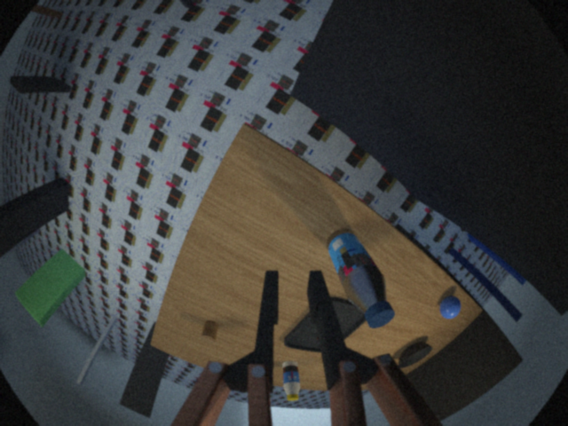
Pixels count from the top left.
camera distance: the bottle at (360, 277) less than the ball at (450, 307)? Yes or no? yes
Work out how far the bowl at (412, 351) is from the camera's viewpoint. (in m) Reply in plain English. The camera is separated from the bowl at (412, 351) by 0.459 m.
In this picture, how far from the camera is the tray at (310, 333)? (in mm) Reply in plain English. The estimated depth of the tray at (310, 333) from the camera is 402 mm.
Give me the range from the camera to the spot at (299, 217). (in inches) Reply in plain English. The spot at (299, 217) sits 11.5 in from the camera.
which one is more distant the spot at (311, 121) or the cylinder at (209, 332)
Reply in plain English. Given the spot at (311, 121) and the cylinder at (209, 332), the farther one from the lens is the spot at (311, 121).
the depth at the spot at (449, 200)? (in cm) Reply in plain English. The range from the camera to the spot at (449, 200) is 67.7 cm.
